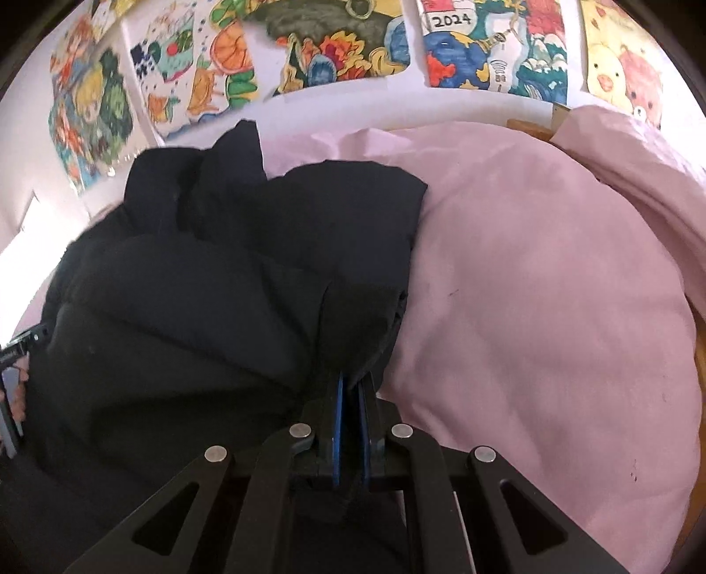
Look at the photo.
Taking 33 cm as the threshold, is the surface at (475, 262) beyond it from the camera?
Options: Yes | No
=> No
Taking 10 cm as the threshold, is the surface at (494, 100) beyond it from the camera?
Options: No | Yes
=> Yes
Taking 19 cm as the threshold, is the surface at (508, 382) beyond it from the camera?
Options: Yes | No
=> No
